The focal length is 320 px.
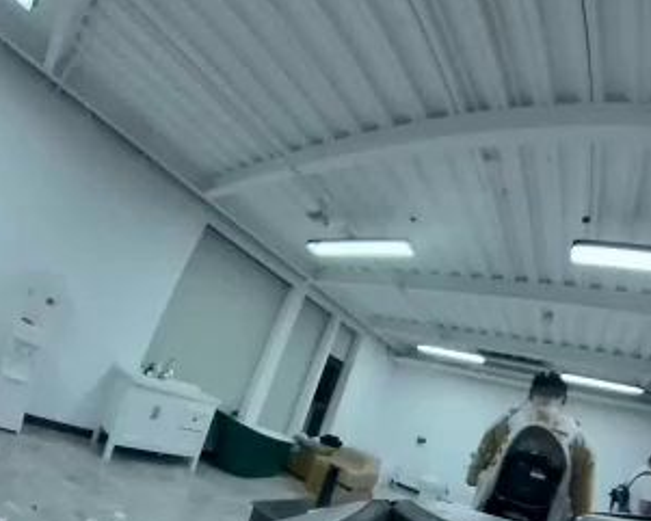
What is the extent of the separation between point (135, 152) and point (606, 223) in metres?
4.300

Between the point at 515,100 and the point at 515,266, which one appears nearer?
the point at 515,100

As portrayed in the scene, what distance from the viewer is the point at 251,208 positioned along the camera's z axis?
4045 mm

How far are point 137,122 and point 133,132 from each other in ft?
0.384

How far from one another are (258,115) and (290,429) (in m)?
4.281

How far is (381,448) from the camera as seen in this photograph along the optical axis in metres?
4.738

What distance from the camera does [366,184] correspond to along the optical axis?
2.881 m

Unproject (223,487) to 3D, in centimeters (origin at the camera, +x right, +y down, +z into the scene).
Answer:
(-112.1, 220.3, 276.0)

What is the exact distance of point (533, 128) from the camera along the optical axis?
1.490 metres

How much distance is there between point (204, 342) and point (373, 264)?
91.53 inches

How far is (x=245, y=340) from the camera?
4358mm

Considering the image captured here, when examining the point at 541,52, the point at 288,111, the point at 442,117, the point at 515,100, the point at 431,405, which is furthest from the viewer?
the point at 431,405

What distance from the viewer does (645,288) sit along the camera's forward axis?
2217mm

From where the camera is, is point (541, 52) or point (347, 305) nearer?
point (541, 52)

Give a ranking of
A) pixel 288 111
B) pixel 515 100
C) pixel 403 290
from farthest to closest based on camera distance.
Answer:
pixel 403 290
pixel 288 111
pixel 515 100

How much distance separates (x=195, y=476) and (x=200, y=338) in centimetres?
160.9

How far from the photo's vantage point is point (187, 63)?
92.38 inches

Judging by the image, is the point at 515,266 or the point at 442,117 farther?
the point at 515,266

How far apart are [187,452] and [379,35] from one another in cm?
383.9

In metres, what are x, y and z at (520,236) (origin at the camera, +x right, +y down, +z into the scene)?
(1.672, -0.272, 2.571)

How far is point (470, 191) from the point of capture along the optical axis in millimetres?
2420

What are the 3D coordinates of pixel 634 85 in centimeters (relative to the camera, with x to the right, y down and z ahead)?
(148.2, -101.3, 118.4)

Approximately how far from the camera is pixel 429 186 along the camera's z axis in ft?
8.493
